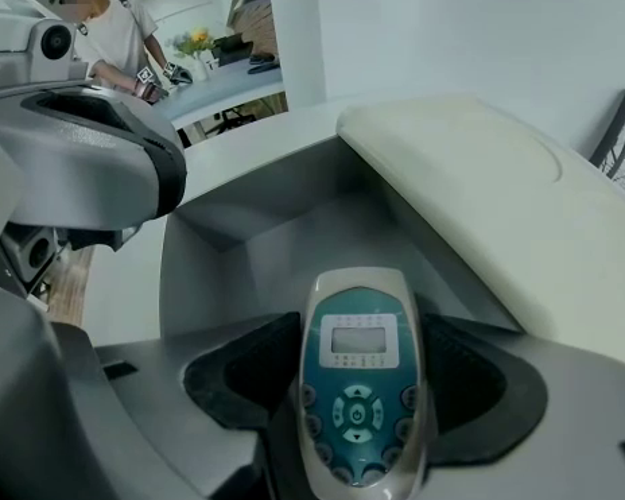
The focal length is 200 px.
Tell me how far into the scene the grey box seen at (266,217) sits, measured from the camera. Measure in centimeters. Reply in plain English. -> In this image, the depth of the grey box seen at (266,217) is roughly 16.2 cm.
Is it the cream lid seen at (520,212) or point (326,113) that's farther from the camera? Reply in plain English. -> As for the cream lid seen at (520,212) and point (326,113), the farther away is point (326,113).
Range to point (205,325) (centimeters)? Reply in plain English. -> The camera sees point (205,325) at a depth of 12.4 cm.
How far back from the lens is point (334,157) (centimeters)? Reply in plain English. -> Point (334,157) is at a depth of 13.6 cm.
Depth to point (345,31), please. Measure in centimeters. Reply in plain English. -> The depth at point (345,31) is 22.9 cm.
